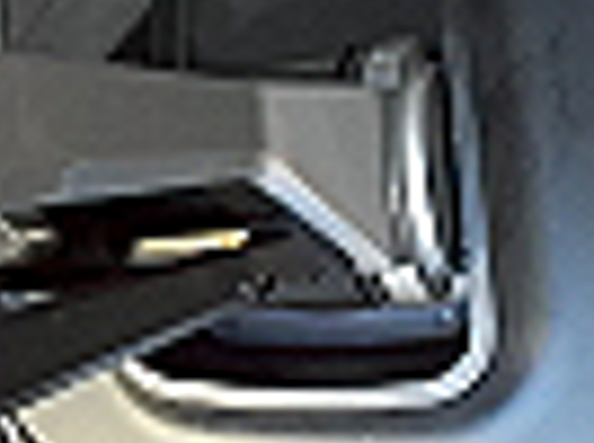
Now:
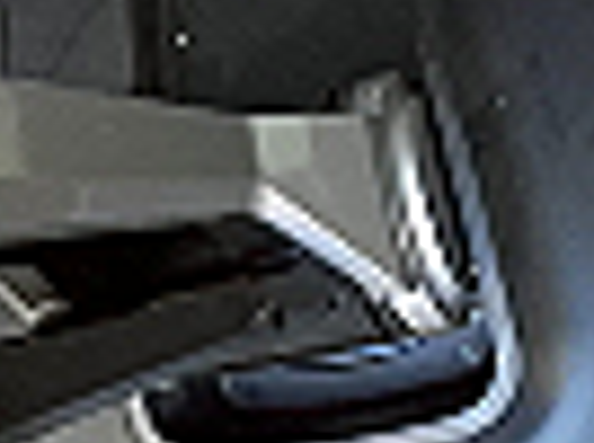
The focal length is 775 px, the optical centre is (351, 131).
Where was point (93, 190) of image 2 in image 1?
[99, 164]
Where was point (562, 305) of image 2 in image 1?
[546, 291]
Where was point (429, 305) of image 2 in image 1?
[413, 278]
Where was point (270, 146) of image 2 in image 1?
[277, 119]
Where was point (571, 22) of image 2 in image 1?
out of view
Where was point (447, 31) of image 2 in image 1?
out of view
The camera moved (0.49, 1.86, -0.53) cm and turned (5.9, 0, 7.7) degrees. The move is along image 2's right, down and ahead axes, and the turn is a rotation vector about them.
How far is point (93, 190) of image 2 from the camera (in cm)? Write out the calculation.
Match in image 1: (99, 164)
Lens distortion: small
Without the rotation = (99, 164) rotated by (-5.9, 0, -7.7) degrees = (108, 278)
Disparity in y = 278 - 190 = 88 px
Pixels from centre = 278 - 131 = 147 px
Depth = (focal length * move down - pixels from centre * move ahead) / disparity = (775 * 1.86 - 147 * (-0.53)) / 88 = (1441.5 - (-77.91)) / 88 = 1519.41 / 88 = 17.3 cm
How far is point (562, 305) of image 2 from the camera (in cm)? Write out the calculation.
Match in image 1: (546, 291)
Lens distortion: small
Without the rotation = (546, 291) rotated by (-5.9, 0, -7.7) degrees = (577, 347)
Disparity in y = 347 - 305 = 42 px
Pixels from centre = 347 - 131 = 216 px
Depth = (focal length * move down - pixels from centre * move ahead) / disparity = (775 * 1.86 - 216 * (-0.53)) / 42 = (1441.5 - (-114.48)) / 42 = 1555.98 / 42 = 37.0 cm
